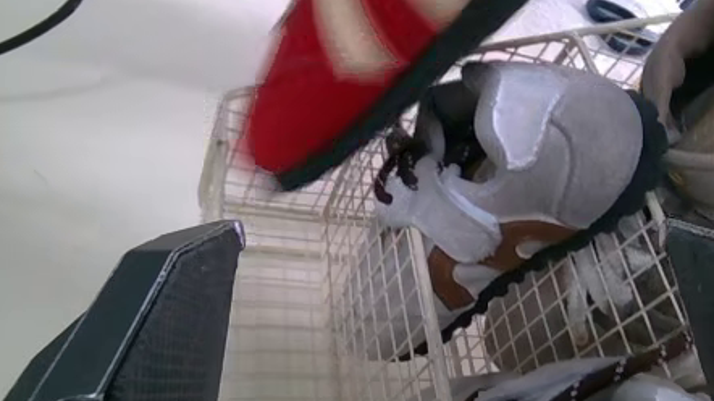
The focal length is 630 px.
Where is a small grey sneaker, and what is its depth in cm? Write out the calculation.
Position in the image: (527, 159)
Edge pixels: (417, 227), (623, 91)
Span in the image = sqrt((623 - 417)**2 + (227 - 91)**2) = 247 px
True span ~ 8.0 cm
Distance = focal length * true span / span in the image = 630 * 8.0 / 247 = 20.4 cm
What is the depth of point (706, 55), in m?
0.208
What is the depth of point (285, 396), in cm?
30.8
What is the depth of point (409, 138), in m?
0.221
